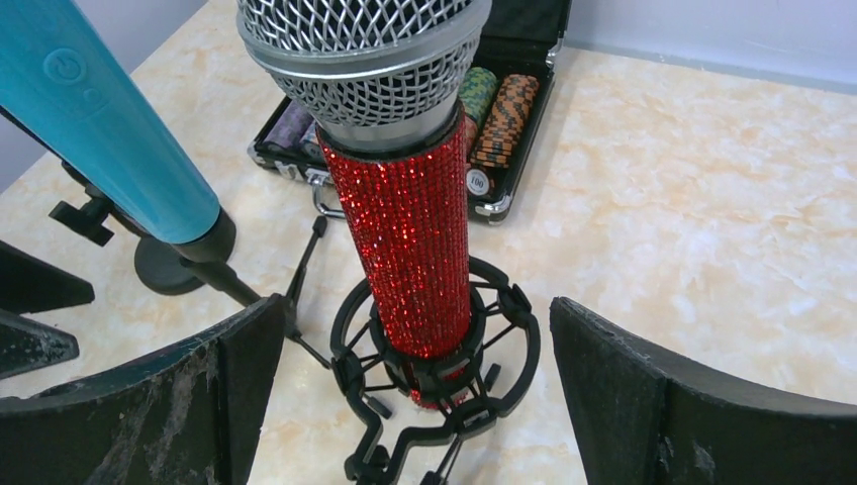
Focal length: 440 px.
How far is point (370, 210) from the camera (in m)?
0.119
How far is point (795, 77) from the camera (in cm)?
47.6
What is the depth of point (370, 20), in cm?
7.6
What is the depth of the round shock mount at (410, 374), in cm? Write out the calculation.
True size ~ 9.1 cm
Opposite edges: (338, 384), (538, 359)
Size in pixels = sqrt((538 - 338)**2 + (384 - 359)**2) = 202 px
Depth = focal length * true size / size in pixels = 440 * 9.1 / 202 = 19.8 cm
